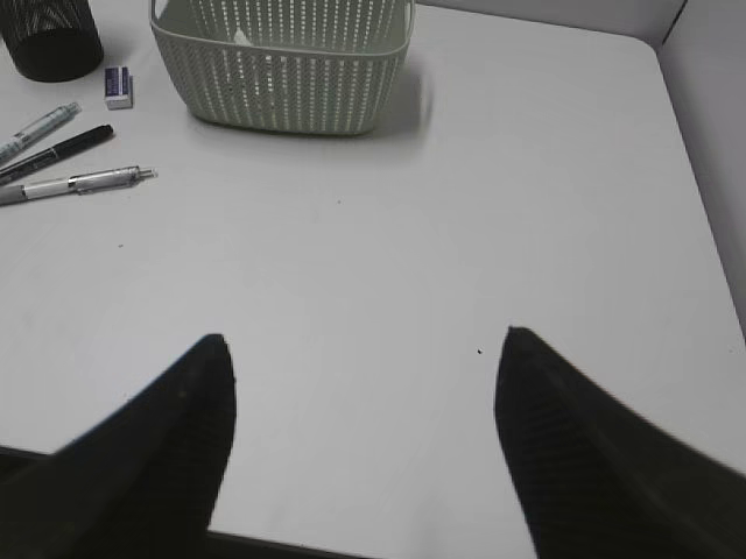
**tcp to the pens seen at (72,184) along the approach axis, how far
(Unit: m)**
Looks like 0.325 m.

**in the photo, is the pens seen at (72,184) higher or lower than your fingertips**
In the photo, the pens seen at (72,184) appears higher than the fingertips.

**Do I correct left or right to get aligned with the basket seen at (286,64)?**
Easy: left.

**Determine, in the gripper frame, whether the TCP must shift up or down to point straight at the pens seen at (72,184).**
In gripper coordinates, pointing straight at the pens seen at (72,184) requires the gripper to move down.

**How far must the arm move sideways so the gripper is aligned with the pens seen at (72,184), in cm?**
21.7 cm left to line up with the pens seen at (72,184).

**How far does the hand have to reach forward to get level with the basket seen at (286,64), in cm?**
Estimated 35.6 cm.

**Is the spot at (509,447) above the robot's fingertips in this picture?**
No.

